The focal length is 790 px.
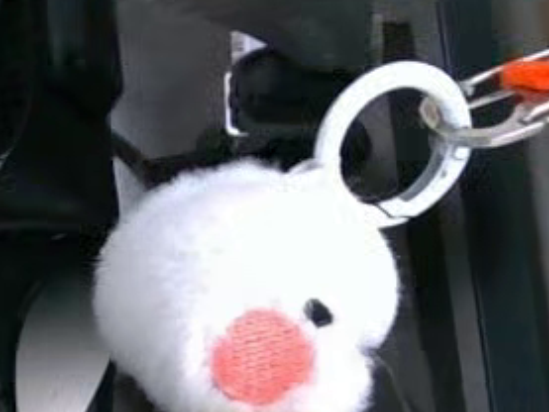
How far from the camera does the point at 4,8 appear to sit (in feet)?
0.580

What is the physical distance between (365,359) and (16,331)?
0.140 meters

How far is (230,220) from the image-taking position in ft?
0.251

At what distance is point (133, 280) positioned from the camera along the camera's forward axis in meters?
0.077

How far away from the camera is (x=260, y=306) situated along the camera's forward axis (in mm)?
73

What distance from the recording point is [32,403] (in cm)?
19.5

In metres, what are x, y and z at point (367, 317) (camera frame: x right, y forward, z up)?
(0.009, 0.078, -0.011)

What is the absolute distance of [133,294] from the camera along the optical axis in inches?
3.01

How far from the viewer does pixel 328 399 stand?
0.072m

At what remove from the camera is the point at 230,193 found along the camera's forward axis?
0.259ft

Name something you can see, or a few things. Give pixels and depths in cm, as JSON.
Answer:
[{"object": "white plush charm", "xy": [242, 339], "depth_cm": 7.1}]

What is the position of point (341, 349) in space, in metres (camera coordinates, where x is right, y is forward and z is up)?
(0.006, 0.075, -0.014)
